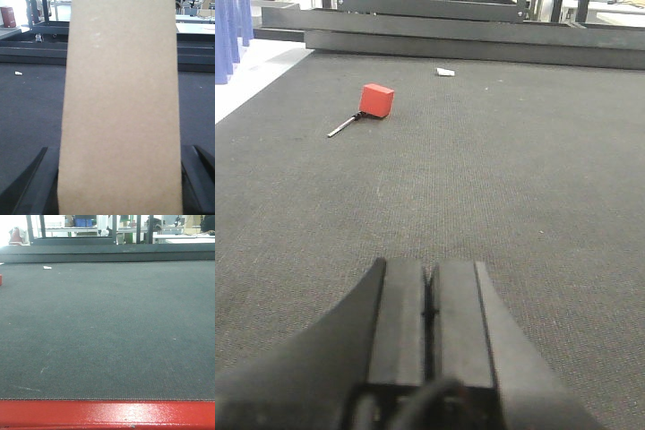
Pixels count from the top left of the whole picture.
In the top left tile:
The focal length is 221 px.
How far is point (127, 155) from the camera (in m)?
0.084
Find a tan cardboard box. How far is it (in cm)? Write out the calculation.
Location: (122, 112)
Opposite edges: (63, 107), (178, 107)
Size in pixels = 178 − 63 = 115 px
Real size ≈ 4.5 cm
Depth = focal length × real size / size in pixels = 221 × 4.5 / 115 = 8.6 cm
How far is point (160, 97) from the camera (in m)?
0.088
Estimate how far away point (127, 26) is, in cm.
9.1
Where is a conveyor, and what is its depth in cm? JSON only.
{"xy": [14, 112], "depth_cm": 73.6}
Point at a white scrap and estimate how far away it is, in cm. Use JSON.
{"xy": [18, 73], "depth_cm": 103.5}
